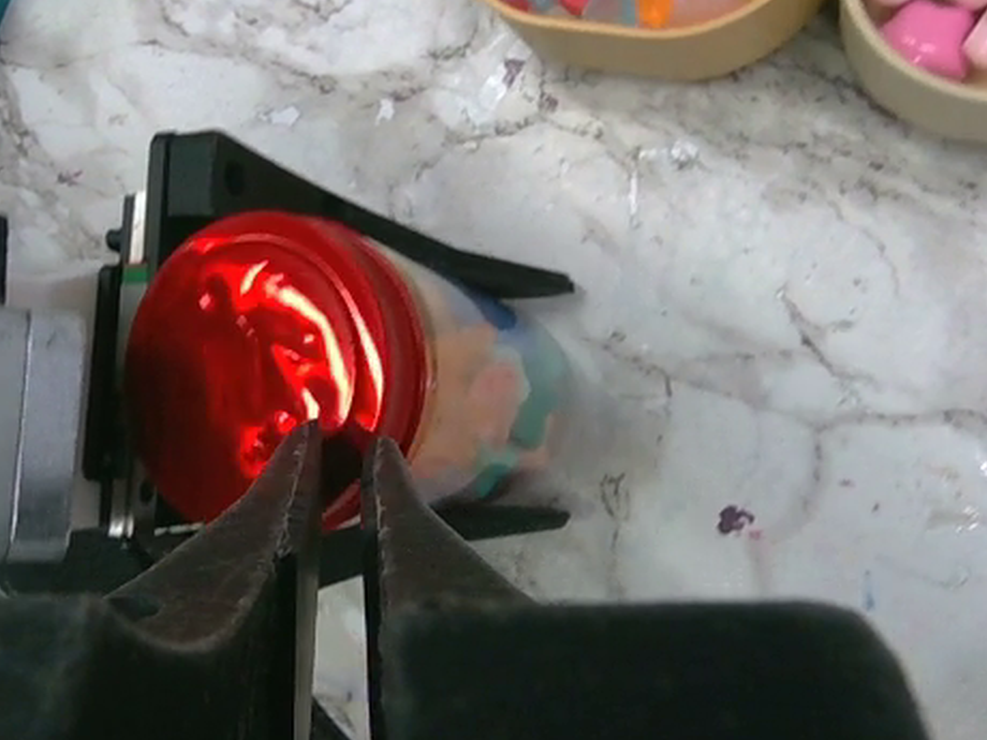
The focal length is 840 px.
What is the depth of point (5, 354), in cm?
13.7
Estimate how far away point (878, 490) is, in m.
0.216
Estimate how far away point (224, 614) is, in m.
0.079
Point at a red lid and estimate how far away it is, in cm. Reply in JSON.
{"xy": [275, 324], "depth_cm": 15.5}
